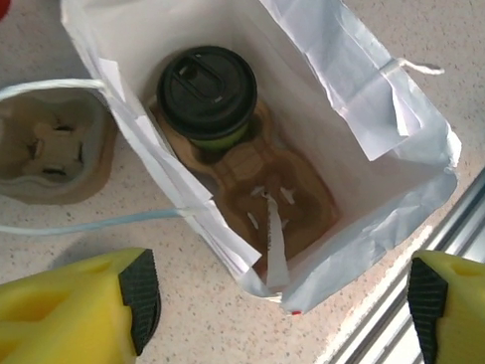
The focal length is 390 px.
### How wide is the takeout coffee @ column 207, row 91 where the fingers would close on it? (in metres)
Approx. 0.088 m

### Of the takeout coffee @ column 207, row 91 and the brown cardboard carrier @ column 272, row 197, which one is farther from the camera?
The brown cardboard carrier

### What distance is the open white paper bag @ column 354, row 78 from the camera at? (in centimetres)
Approx. 23.0 cm

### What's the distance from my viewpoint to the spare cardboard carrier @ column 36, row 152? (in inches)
Approx. 15.1 in

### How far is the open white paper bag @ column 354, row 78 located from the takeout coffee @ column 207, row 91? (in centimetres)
Approx. 14.8 cm

